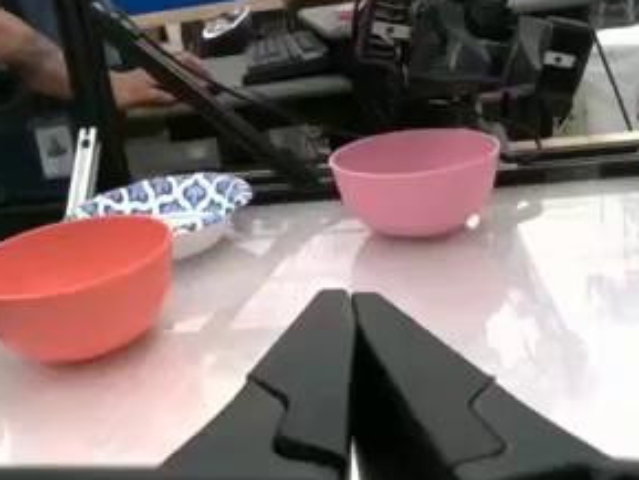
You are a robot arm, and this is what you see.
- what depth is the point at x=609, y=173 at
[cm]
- About 79.0 centimeters
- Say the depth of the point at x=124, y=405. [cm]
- About 45.3 centimeters
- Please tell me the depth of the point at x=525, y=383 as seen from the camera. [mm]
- About 434 millimeters
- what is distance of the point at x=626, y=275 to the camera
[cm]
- About 55.1 centimeters
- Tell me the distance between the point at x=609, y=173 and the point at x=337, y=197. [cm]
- About 29.4 centimeters
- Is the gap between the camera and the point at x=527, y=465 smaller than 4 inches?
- Yes
